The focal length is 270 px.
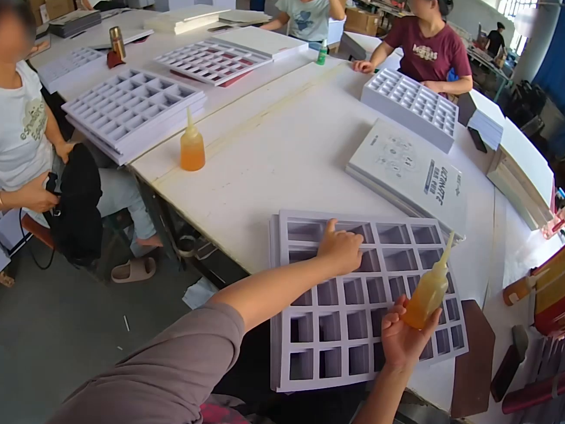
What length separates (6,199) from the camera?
0.37 metres

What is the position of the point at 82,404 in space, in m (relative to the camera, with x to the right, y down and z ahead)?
(-0.127, 0.138, 0.107)

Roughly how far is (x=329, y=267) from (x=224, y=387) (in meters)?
0.29

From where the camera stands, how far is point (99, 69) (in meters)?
0.92

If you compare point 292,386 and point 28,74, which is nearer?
point 292,386

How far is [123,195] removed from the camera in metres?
0.81

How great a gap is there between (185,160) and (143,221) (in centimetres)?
49.1

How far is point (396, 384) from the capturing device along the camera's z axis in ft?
1.16

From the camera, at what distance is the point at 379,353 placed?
405 millimetres

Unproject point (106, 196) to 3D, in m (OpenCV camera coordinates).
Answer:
(-0.611, -0.050, 0.788)

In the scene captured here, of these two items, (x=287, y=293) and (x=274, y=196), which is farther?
(x=274, y=196)

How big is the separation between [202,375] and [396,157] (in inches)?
30.53

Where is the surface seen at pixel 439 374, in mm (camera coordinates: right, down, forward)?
(380, 367, 450)

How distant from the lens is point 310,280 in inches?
16.52

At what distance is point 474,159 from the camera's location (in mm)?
929

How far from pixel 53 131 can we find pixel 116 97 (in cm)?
25.9

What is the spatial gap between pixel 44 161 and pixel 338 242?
0.86 metres

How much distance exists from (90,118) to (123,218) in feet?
2.11

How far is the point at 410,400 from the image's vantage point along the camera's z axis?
485mm

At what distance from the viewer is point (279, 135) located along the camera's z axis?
0.79 metres
